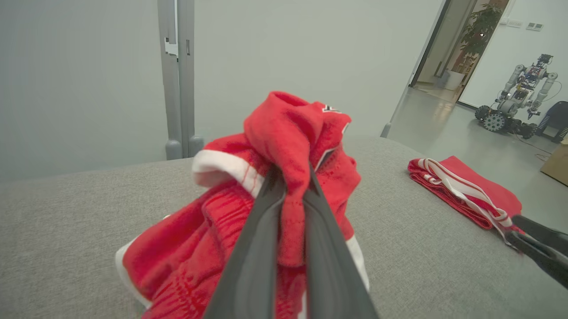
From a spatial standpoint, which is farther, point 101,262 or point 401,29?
point 401,29

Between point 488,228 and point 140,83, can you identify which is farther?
point 140,83

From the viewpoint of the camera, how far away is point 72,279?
16.0 cm

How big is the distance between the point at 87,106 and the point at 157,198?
396 mm

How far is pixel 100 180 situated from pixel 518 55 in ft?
13.816

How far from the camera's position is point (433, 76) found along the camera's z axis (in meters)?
3.800

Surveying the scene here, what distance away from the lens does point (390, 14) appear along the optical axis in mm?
751

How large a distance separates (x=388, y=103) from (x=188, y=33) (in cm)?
89.5

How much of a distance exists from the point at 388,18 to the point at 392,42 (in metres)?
0.099

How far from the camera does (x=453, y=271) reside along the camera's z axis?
0.780 ft

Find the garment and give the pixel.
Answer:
[288, 127]

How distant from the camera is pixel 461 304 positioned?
0.206 metres

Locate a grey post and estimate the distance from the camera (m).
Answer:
(175, 80), 0.544 m

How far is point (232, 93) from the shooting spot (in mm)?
641

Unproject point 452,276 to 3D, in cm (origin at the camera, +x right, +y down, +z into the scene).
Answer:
(19.0, 13.9, 23.2)

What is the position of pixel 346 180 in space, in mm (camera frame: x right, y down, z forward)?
(31, 14, 106)

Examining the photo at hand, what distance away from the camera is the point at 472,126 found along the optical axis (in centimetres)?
250.0

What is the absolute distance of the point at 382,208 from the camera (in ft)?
1.012
